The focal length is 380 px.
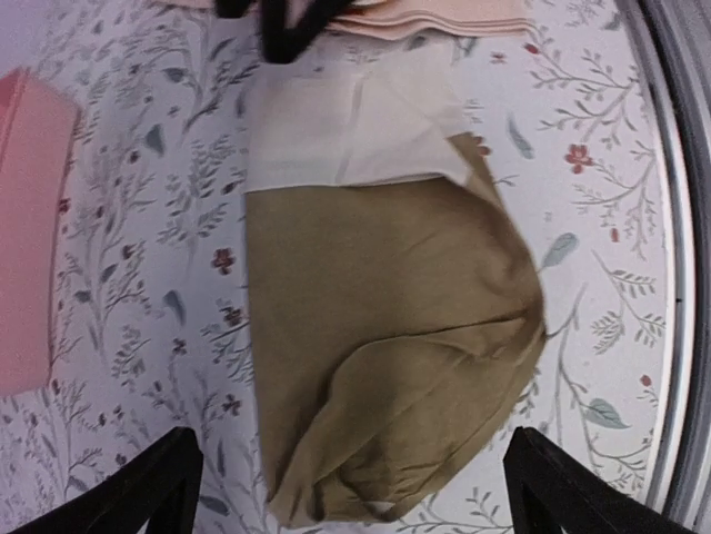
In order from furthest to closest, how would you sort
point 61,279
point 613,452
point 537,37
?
point 61,279, point 537,37, point 613,452

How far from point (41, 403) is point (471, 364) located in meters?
0.396

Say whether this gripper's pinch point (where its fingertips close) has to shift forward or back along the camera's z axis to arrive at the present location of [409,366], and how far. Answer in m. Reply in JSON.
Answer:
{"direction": "forward", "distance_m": 0.098}

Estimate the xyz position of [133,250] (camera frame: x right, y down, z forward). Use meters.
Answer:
(-0.165, -0.008, 0.254)

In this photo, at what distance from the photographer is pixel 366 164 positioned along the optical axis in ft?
0.716

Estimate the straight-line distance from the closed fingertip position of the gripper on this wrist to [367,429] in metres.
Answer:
0.107

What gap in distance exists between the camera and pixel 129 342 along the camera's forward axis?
0.815 feet

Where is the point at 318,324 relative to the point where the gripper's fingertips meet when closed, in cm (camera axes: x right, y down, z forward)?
(-1.9, -1.7, 11.5)

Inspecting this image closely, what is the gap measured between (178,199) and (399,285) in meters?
0.166

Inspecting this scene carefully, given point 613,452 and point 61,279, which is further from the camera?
point 61,279

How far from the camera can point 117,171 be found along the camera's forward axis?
0.268 metres

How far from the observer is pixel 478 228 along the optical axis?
0.630 ft

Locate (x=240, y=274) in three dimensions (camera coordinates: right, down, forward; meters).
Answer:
(-0.070, 0.008, 0.230)

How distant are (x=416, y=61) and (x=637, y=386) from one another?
24.0 centimetres

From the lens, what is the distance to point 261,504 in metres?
0.213

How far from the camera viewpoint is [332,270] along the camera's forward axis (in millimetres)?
210

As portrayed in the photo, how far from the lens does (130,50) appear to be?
286 millimetres

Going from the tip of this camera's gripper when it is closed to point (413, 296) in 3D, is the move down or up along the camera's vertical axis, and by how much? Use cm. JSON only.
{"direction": "up", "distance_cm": 3.3}

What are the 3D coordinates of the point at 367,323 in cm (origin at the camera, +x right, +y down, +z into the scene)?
(0.8, 3.3, 20.3)

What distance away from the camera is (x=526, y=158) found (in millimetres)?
197

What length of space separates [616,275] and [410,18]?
197 mm

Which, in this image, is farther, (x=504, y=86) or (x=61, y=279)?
(x=61, y=279)

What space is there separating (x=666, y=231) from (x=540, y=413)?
0.131 m

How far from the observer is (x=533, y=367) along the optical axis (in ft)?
0.608

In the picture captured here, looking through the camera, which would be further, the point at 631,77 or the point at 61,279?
the point at 61,279

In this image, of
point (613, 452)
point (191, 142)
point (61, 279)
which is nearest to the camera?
point (613, 452)

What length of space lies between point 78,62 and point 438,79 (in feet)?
1.284
